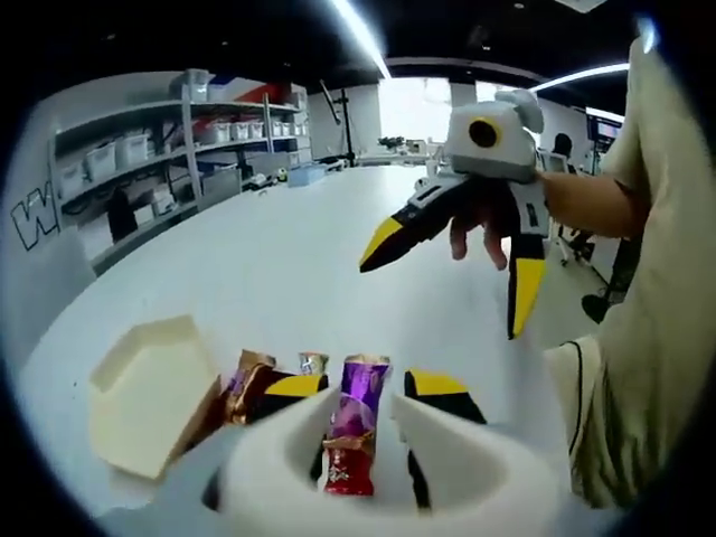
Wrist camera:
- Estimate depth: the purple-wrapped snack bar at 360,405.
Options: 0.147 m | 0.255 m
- 0.147 m
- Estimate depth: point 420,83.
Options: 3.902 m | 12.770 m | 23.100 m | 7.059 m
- 3.902 m
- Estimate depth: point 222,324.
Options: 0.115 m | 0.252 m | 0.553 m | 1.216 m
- 0.252 m
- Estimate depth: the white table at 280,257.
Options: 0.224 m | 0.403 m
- 0.403 m
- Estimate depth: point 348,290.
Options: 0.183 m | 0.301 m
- 0.301 m
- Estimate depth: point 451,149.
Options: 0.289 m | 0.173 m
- 0.173 m
